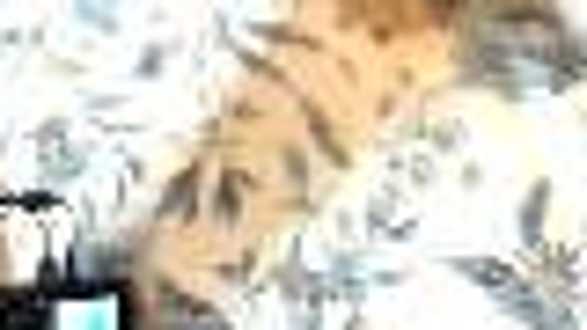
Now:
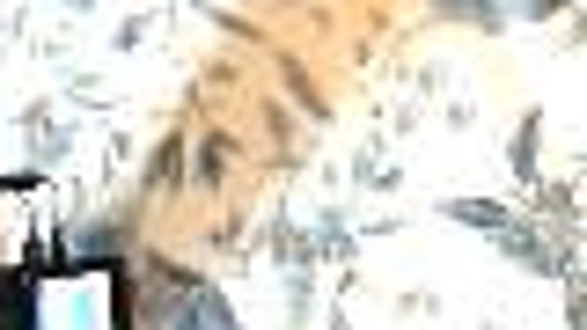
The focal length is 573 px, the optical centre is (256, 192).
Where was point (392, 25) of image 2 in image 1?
[416, 83]
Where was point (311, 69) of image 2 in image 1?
[334, 117]
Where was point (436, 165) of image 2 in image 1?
[448, 221]
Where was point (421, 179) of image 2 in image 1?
[433, 234]
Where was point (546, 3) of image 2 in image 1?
[565, 78]
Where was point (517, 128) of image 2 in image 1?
[526, 193]
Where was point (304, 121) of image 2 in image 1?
[323, 166]
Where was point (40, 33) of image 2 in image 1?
[60, 49]
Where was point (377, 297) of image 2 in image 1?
out of view
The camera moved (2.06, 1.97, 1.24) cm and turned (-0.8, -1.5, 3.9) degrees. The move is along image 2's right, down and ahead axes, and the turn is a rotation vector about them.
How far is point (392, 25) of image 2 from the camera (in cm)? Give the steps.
Same point in image 1: (416, 83)
Lens distortion: too large to triangulate
Estimated depth: about 31.2 cm
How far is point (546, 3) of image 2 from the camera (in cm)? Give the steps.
Same point in image 1: (565, 78)
Lens distortion: too large to triangulate
Estimated depth: about 26.8 cm
